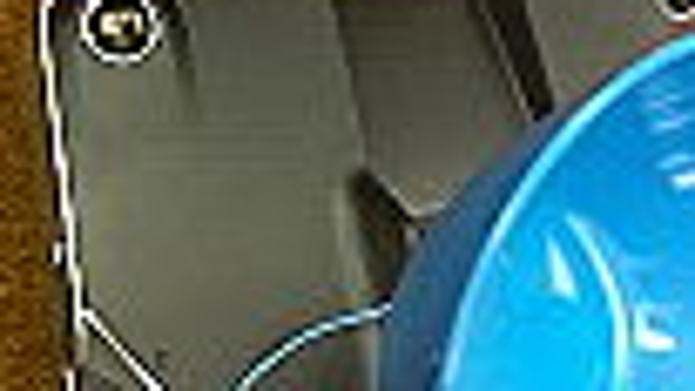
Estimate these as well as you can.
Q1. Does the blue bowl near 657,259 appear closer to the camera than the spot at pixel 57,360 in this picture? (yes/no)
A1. yes

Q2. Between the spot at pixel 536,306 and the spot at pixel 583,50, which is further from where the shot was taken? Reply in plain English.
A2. The spot at pixel 583,50, by depth.

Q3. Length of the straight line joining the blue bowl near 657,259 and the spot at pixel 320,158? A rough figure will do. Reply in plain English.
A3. Straight line: 30cm.

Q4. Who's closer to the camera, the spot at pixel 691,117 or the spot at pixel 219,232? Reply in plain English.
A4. The spot at pixel 691,117, it seems.

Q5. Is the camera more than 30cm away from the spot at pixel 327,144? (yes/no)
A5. yes

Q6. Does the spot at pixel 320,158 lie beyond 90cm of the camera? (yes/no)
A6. no

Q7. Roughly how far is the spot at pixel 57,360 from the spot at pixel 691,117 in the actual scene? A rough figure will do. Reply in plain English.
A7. I'd say 67cm.

